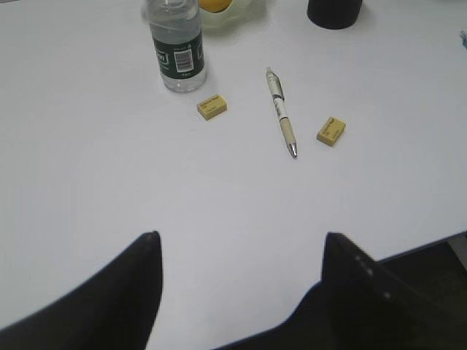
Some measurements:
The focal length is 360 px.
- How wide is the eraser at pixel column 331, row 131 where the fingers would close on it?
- 0.022 m
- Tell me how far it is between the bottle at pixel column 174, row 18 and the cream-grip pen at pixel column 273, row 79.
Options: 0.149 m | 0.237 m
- 0.149 m
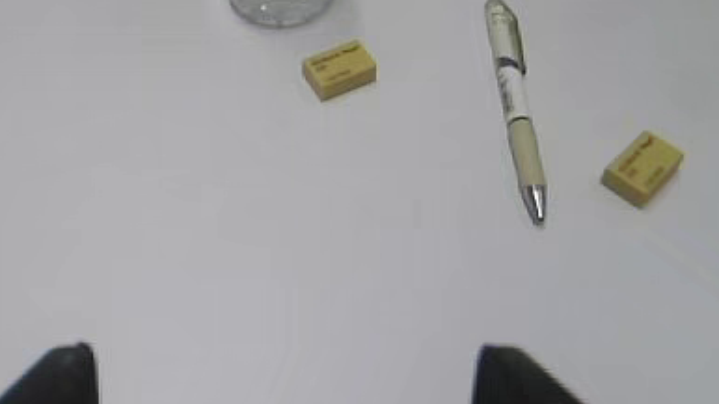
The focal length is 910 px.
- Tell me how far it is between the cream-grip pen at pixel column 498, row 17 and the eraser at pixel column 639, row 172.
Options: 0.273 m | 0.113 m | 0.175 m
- 0.113 m
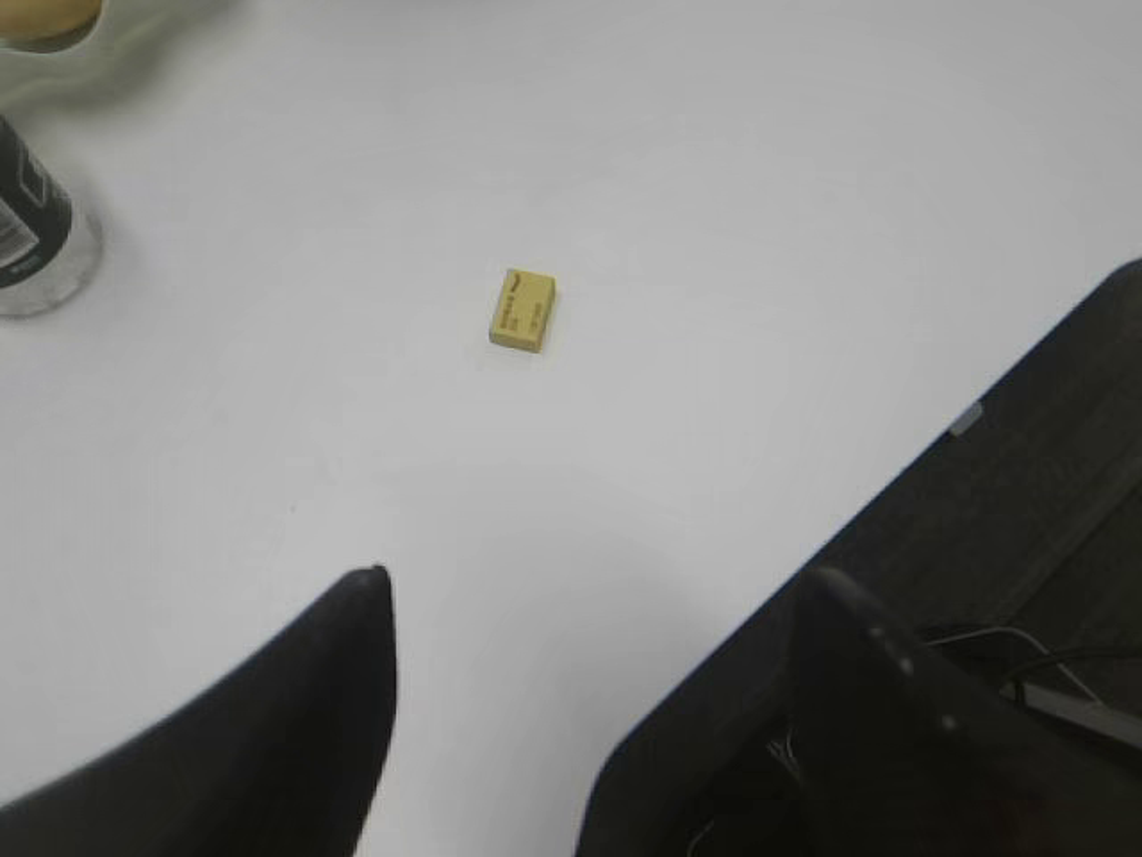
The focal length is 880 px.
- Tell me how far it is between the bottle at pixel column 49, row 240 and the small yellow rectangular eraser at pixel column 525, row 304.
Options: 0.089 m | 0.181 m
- 0.181 m
